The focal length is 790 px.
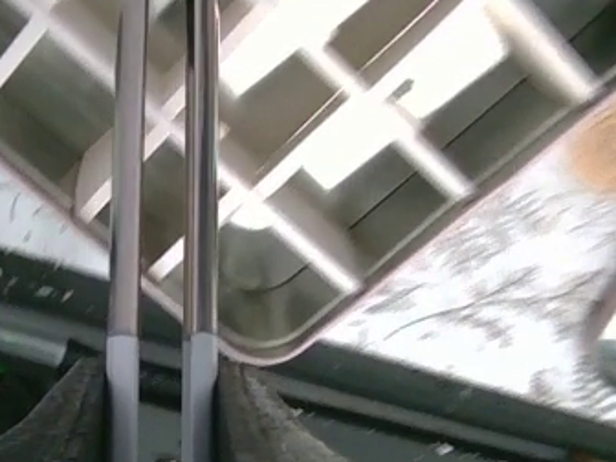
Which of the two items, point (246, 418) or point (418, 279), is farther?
point (418, 279)

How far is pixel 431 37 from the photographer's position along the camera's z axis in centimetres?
23.5

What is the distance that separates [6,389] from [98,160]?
116 millimetres

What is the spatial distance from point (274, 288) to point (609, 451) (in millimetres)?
191

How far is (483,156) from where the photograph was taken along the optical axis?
0.884 ft

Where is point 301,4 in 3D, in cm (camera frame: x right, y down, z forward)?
(-0.3, -6.3, 22.8)

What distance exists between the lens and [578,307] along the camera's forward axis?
33.9 centimetres

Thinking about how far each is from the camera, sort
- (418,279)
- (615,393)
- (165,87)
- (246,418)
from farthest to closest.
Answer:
(615,393) > (418,279) > (165,87) > (246,418)

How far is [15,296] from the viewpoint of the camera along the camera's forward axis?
0.334m

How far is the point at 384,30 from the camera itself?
240 millimetres

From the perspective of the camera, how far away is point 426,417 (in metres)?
0.372

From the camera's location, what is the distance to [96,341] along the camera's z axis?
33.6 cm

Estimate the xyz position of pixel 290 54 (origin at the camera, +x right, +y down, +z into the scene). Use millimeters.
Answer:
(-6, -53, 242)

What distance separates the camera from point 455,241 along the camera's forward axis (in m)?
0.322

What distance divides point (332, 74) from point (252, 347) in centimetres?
10.0

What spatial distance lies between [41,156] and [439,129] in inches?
5.54

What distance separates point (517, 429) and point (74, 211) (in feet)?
0.775

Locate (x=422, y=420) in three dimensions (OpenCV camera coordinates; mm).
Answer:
(51, 88, 371)

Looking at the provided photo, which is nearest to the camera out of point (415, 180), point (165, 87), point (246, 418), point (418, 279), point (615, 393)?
point (246, 418)

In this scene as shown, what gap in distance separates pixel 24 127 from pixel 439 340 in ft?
0.620

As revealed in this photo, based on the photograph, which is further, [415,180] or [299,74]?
[415,180]

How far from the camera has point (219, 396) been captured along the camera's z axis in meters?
0.119

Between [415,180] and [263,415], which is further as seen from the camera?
[415,180]
